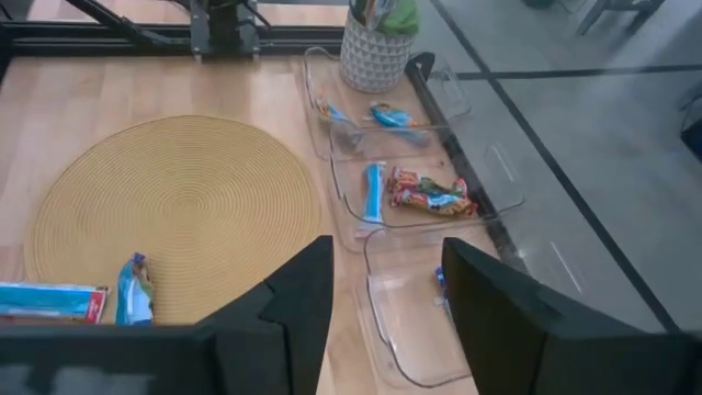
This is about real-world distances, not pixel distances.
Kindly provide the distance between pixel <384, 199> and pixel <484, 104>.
As the crow flies, pixel <384, 199> to pixel <484, 104> is 191.8 centimeters.
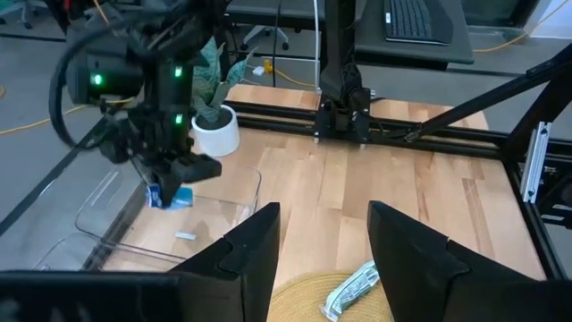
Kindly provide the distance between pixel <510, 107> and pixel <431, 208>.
As the crow flies, pixel <510, 107> to pixel <431, 208> is 205.1 centimeters.
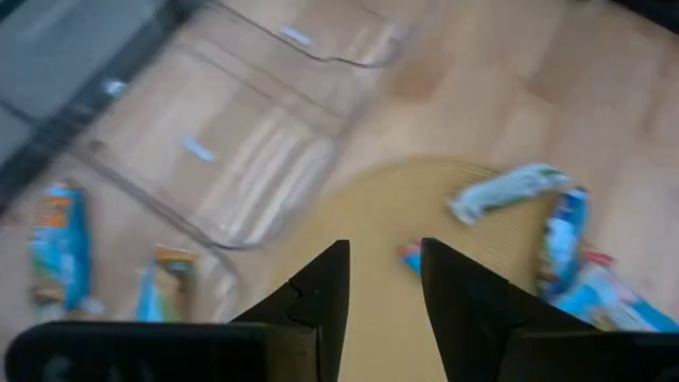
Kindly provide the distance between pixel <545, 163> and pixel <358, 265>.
As the crow flies, pixel <545, 163> to pixel <358, 265> is 23.0 centimeters.
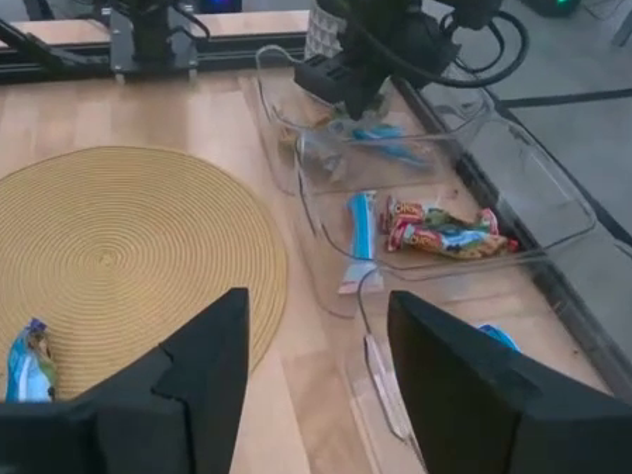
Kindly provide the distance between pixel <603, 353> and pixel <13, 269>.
As the crow flies, pixel <603, 353> to pixel <13, 269> is 57.7 centimeters.
